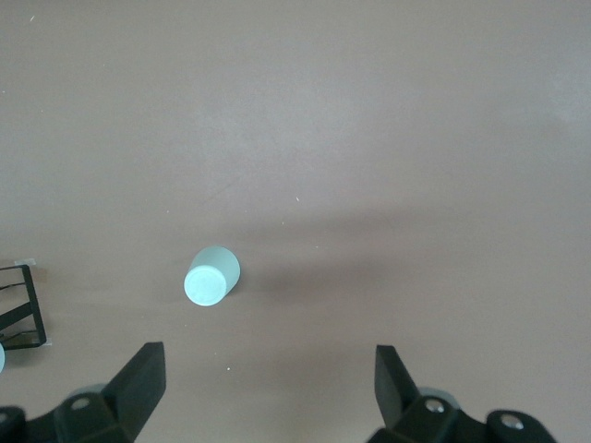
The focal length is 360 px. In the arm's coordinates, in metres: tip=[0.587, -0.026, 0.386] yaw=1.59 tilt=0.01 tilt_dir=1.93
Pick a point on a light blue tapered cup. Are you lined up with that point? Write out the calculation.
Light blue tapered cup: pixel (214, 271)
Where the gripper would land: (286, 233)
Error right in the image ≈ -0.094 m
Error up in the image ≈ -0.038 m
Image right, in the arm's axes = (cos(yaw), sin(yaw)) = (cos(1.59), sin(1.59)) = (-0.019, 1.000)
Image up, in the arm's axes = (-sin(yaw), cos(yaw)) = (-1.000, -0.019)
Move = error right * image right + error up * image up = -0.094 * (-0.019, 1.000) + (-0.038) * (-1.000, -0.019) = (0.040, -0.093) m
Goal = tip + move = (0.587, -0.026) + (0.040, -0.093) = (0.627, -0.119) m
Length of the move = sqrt(0.040^2 + (-0.093)^2) = 0.101 m
Lined up (within 0.02 m)? 0.101 >= 0.02, so no
